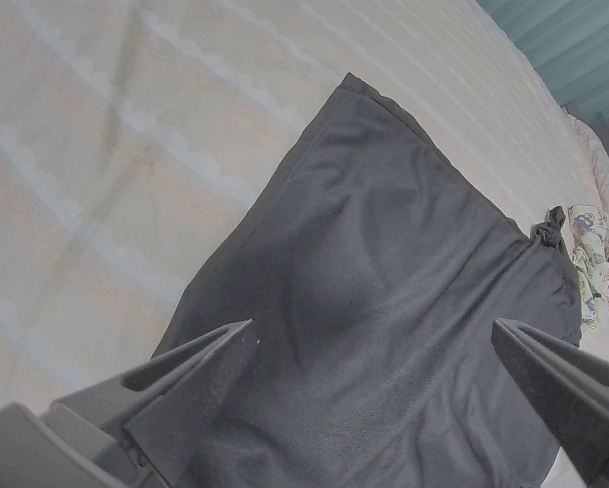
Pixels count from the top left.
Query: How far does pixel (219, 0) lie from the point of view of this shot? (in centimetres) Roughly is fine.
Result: Estimated at 19 centimetres.
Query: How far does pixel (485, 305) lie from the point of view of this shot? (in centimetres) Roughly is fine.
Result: Estimated at 24 centimetres.
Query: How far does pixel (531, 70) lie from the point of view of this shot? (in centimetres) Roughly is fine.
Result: Estimated at 62 centimetres.
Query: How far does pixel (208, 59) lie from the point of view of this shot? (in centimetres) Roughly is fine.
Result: Estimated at 18 centimetres.
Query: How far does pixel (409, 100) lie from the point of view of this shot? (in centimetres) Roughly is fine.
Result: Estimated at 26 centimetres.
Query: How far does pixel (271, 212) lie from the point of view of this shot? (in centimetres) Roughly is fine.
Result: Estimated at 18 centimetres.
